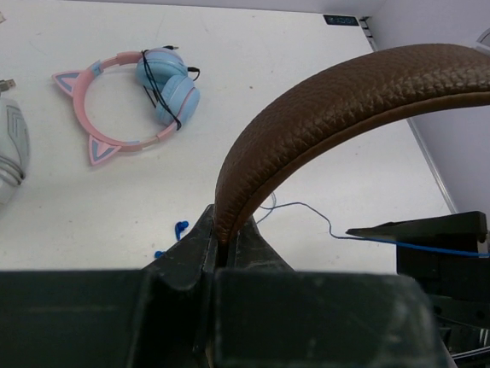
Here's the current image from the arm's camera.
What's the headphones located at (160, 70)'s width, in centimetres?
Close to 19.6 centimetres.
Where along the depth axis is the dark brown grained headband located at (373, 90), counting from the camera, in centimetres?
It's about 7.9 centimetres away.
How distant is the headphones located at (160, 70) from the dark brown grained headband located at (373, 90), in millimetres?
Roughly 532 millimetres.
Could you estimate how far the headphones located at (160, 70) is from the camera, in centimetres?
About 55.9 centimetres from the camera.
